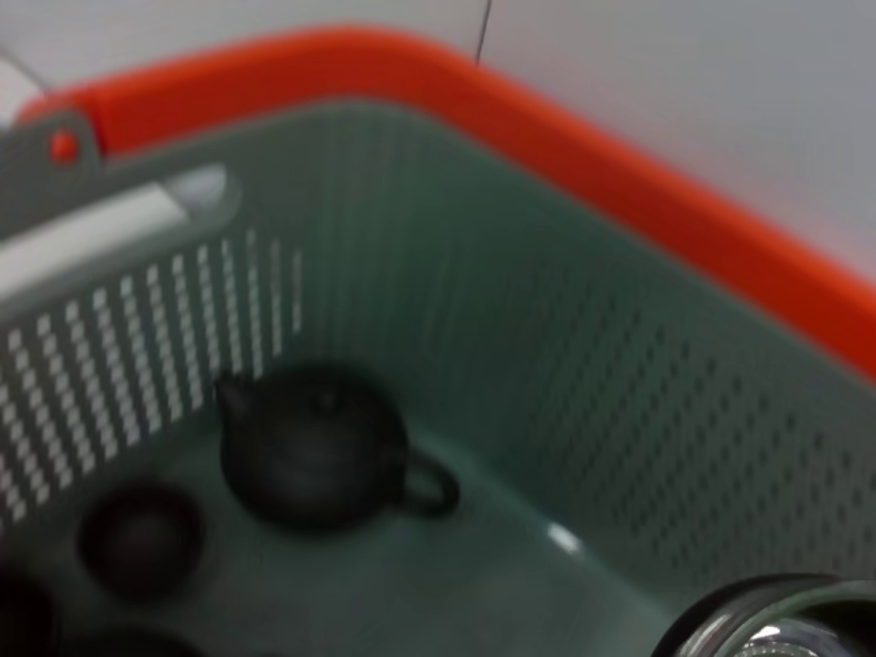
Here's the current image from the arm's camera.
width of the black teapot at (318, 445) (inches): 3.1
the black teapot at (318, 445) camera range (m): 0.342
